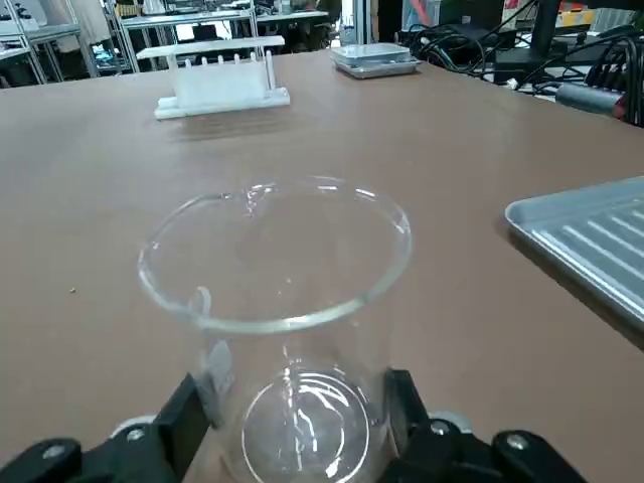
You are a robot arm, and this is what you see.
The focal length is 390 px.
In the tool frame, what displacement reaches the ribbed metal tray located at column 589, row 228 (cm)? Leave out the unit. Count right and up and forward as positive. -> 19.9, 5.0, 12.9
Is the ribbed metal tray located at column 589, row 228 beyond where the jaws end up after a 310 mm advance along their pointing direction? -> nope
